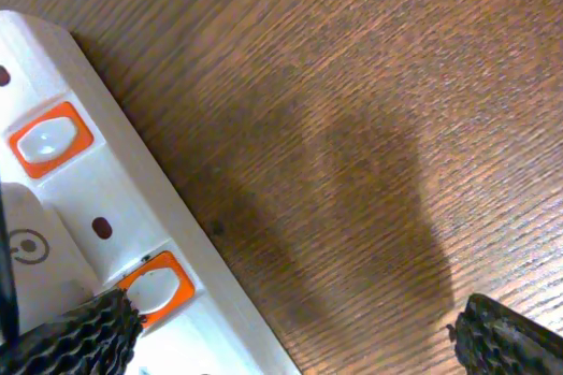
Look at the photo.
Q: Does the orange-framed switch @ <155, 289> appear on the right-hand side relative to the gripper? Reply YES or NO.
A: NO
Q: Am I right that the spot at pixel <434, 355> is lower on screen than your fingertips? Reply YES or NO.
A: YES
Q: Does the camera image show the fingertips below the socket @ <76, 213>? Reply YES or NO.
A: YES
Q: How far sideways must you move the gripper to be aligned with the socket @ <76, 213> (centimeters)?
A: left by 7 cm
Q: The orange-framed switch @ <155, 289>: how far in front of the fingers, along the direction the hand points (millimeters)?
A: 7 mm
